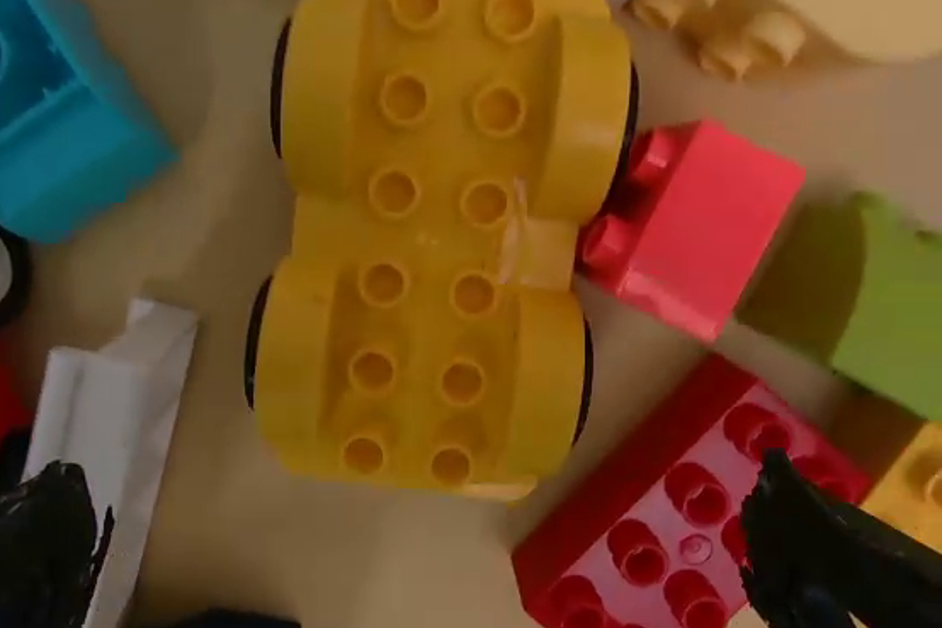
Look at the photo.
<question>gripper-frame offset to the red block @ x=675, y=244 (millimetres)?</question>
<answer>Move the gripper 45mm to the right, 25mm up and 34mm forward.</answer>
